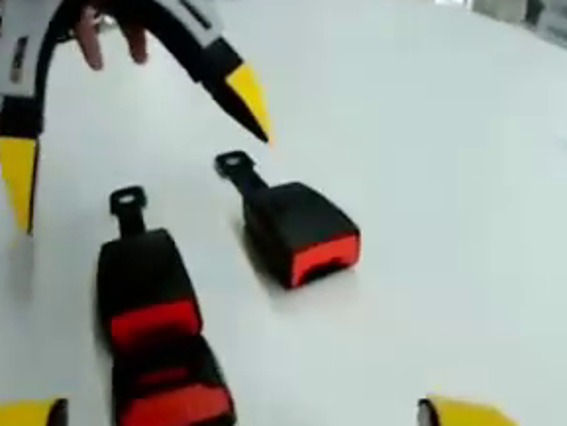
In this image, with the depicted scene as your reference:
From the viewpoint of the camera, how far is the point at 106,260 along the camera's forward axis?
0.685 ft

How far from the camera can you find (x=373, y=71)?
536mm

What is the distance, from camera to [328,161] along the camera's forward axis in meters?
0.344

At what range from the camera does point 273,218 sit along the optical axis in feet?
0.785

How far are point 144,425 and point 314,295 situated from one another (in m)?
0.120

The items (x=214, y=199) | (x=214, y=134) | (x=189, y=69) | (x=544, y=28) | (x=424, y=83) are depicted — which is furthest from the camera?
(x=544, y=28)

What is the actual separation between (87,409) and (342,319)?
0.139m

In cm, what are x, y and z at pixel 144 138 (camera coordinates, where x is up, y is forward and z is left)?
(7.3, 37.9, 13.3)

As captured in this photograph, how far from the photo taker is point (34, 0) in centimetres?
16.8

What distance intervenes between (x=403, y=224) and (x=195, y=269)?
14.4 cm

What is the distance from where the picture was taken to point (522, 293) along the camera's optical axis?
0.754 ft

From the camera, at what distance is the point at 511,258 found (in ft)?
0.835

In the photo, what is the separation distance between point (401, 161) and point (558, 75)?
55.8cm

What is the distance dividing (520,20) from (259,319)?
5.523 m

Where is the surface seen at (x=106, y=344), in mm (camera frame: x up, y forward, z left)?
(-70, 196, 92)

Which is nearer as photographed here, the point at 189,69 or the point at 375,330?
the point at 375,330

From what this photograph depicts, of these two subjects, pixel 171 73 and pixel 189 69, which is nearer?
pixel 189 69

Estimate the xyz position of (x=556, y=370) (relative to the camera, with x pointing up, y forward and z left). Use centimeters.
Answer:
(-8.5, 18.4, -15.8)

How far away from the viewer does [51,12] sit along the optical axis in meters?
0.173

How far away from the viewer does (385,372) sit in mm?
191

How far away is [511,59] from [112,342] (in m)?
0.786

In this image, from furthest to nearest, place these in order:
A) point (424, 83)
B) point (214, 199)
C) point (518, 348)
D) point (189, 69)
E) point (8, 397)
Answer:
1. point (424, 83)
2. point (214, 199)
3. point (189, 69)
4. point (518, 348)
5. point (8, 397)

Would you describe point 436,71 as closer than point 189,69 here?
No
